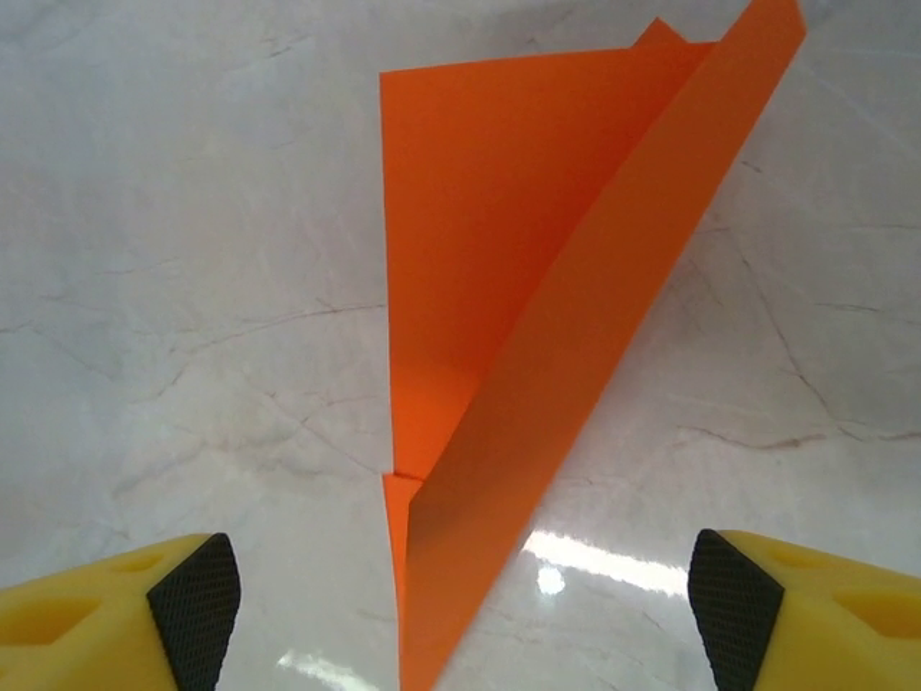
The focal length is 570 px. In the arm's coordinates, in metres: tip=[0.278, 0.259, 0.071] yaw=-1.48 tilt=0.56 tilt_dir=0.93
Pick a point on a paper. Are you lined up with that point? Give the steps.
Paper: at (505, 288)
Spot straight below the gripper: (560, 459)
Error right in the image: about -0.013 m
Error up in the image: about 0.045 m
Image right, in the arm's axes = (cos(yaw), sin(yaw)) = (cos(-1.48), sin(-1.48)) = (0.091, -0.996)
Image up, in the arm's axes = (-sin(yaw), cos(yaw)) = (0.996, 0.091)
Move = error right * image right + error up * image up = -0.013 * (0.091, -0.996) + 0.045 * (0.996, 0.091) = (0.044, 0.017) m
Goal = tip + move = (0.278, 0.259) + (0.044, 0.017) = (0.322, 0.276) m
Distance to move = sqrt(0.044^2 + 0.017^2) = 0.047 m
Lined up (within 0.02 m)? 0.047 >= 0.02, so no
